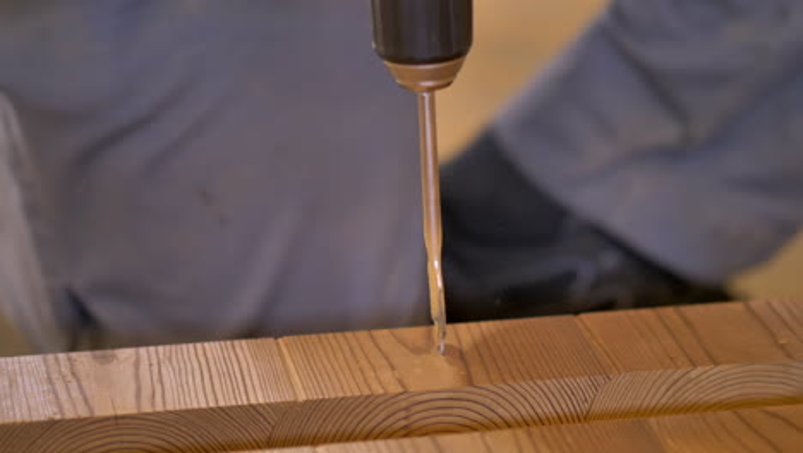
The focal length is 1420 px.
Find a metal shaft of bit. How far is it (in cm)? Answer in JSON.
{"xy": [431, 215], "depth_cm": 55.4}
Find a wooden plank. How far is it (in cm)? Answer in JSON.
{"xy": [438, 381], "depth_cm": 56.2}
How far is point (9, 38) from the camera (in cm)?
59.2
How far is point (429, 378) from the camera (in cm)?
56.5
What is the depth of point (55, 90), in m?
0.601
